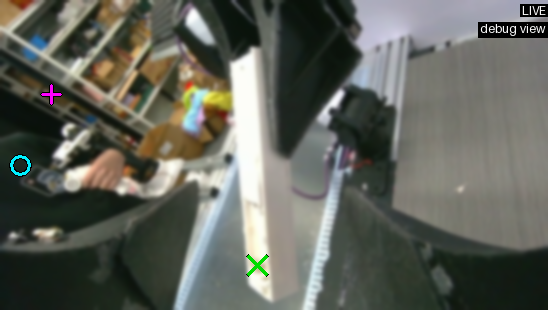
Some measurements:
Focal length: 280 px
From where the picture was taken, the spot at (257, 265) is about 17.7 centimeters away.
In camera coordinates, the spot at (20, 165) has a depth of 77.2 centimeters.
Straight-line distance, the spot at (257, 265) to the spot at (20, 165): 92.1 centimeters.
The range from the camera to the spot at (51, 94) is 368.8 centimeters.
